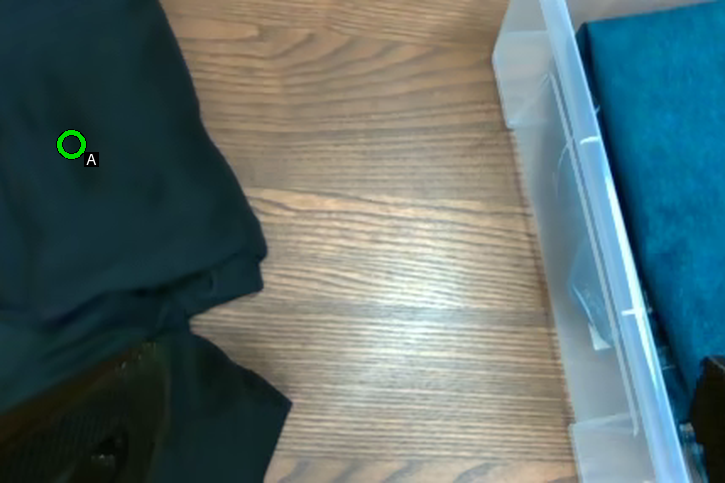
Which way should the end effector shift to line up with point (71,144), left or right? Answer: left
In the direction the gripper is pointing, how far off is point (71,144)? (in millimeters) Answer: 207
